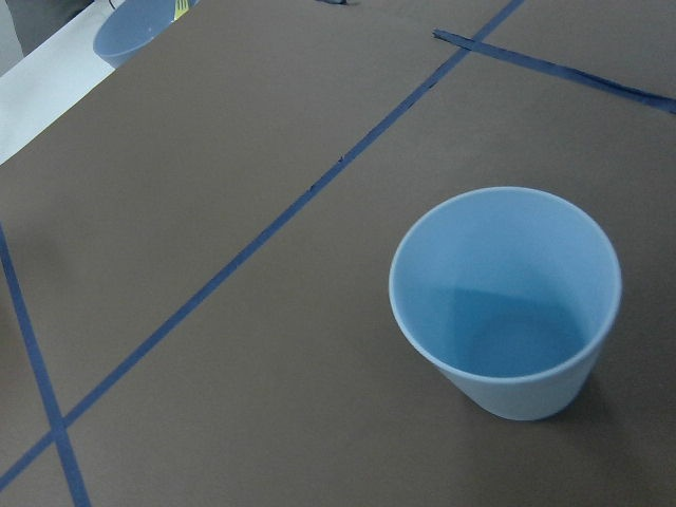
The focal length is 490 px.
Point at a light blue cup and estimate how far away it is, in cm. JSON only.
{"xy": [477, 306], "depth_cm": 23.3}
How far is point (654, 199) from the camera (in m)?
0.254
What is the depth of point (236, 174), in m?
0.401
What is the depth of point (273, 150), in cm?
39.9
